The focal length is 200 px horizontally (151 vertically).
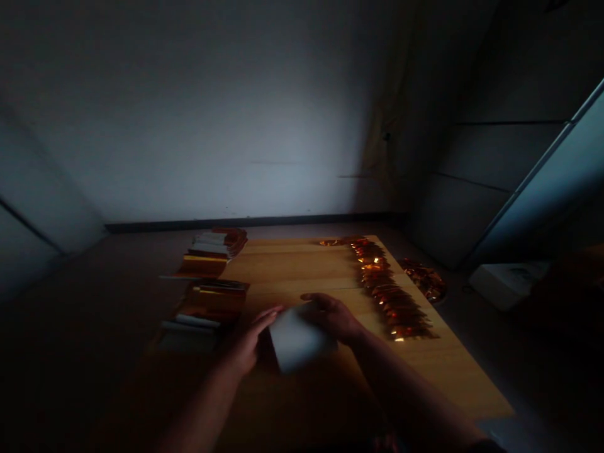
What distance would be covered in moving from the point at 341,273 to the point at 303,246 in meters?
0.204

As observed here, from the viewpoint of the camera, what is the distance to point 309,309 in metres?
0.405

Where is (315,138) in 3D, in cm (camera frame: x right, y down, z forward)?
(10.1, -85.1, 142.2)

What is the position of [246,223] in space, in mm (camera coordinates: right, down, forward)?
(-513, -41, 1916)

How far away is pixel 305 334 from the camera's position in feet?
1.177

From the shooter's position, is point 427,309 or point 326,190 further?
point 326,190

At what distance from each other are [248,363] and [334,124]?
1629 millimetres

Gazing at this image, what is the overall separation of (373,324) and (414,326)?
0.288ft

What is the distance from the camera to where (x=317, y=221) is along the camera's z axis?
1.986 m

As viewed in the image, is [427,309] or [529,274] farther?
[529,274]

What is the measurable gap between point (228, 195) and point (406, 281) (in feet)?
5.170

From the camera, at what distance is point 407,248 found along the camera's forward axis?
1.368 metres

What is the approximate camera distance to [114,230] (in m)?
1.820

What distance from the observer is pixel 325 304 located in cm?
39.9

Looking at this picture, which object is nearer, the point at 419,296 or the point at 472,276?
the point at 419,296

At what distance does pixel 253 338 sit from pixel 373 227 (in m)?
1.496

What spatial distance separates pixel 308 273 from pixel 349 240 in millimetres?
257

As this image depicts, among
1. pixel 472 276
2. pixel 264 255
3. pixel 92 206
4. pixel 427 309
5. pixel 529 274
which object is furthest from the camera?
pixel 92 206

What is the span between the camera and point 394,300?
1.531 feet

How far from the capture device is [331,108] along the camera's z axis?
1.286 meters

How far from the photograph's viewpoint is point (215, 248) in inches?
23.87

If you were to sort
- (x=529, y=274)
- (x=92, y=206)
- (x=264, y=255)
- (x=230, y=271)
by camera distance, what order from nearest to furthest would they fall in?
1. (x=230, y=271)
2. (x=264, y=255)
3. (x=529, y=274)
4. (x=92, y=206)

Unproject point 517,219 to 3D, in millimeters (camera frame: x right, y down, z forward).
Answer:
(1038, -46, 854)
